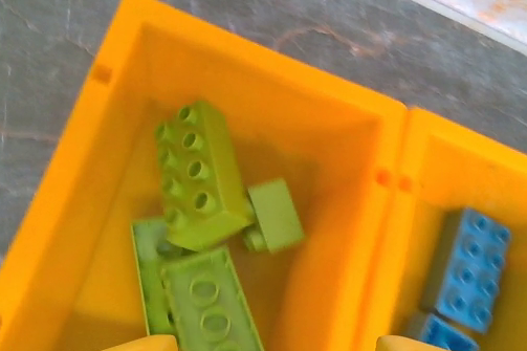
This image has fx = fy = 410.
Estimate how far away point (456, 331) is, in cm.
21.7
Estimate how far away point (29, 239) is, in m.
0.130
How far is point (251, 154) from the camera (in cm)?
22.9
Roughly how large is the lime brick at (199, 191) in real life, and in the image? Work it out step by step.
True span ≈ 6.7 cm
Endpoints: (178, 112), (214, 243)
Span in the image = √((214 − 178)² + (243 − 112)²) = 136 px
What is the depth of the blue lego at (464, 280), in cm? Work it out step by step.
True span ≈ 6.3 cm
Endpoints: (453, 320), (483, 214)
Span in the image = √((483 − 453)² + (320 − 214)²) = 110 px
Distance = focal length × true span / span in the image = 410 × 6.3 / 110 = 23.5 cm
